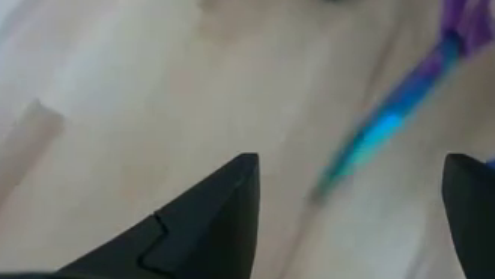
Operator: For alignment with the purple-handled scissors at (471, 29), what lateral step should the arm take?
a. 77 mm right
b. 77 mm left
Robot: a. 77 mm right
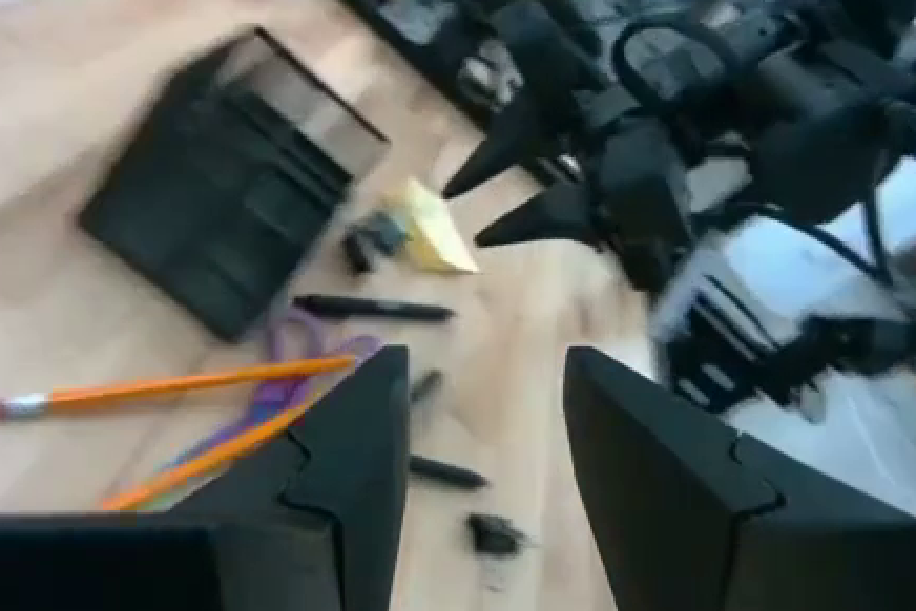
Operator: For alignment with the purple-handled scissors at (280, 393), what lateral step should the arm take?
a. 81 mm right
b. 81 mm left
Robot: b. 81 mm left
